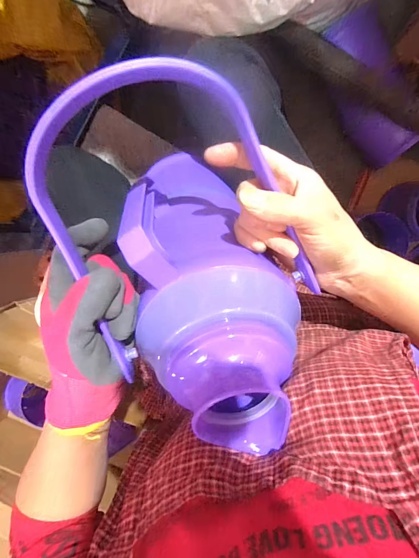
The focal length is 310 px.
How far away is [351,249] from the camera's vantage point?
0.755 feet

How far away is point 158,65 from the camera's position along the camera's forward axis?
19.1 centimetres

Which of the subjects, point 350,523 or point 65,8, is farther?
point 65,8

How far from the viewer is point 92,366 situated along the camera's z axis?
0.23 metres

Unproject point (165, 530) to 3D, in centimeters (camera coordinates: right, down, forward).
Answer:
(-2.9, 16.4, 20.1)

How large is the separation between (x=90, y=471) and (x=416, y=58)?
3.083 feet

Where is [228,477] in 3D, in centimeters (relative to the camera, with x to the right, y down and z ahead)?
(1.3, 13.8, 21.3)

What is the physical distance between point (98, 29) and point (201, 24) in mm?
490

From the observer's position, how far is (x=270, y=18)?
1.465ft

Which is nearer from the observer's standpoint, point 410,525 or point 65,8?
point 410,525

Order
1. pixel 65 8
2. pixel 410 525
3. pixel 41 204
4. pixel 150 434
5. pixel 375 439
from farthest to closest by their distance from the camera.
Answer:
pixel 65 8, pixel 150 434, pixel 41 204, pixel 375 439, pixel 410 525

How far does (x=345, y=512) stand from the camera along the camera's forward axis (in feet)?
0.55

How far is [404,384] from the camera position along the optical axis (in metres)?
0.20

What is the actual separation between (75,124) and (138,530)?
71.0 cm

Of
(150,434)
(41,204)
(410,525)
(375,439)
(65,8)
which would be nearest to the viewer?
(410,525)

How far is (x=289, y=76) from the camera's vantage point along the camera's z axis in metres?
0.70

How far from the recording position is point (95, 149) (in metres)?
0.69

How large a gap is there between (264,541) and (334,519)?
0.133 feet

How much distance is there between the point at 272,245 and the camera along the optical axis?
0.812 feet

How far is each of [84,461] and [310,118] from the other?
2.761ft

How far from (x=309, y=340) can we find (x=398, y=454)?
136mm

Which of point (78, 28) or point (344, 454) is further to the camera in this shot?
point (78, 28)

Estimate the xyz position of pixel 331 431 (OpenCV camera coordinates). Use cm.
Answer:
(7.8, 9.8, 19.6)
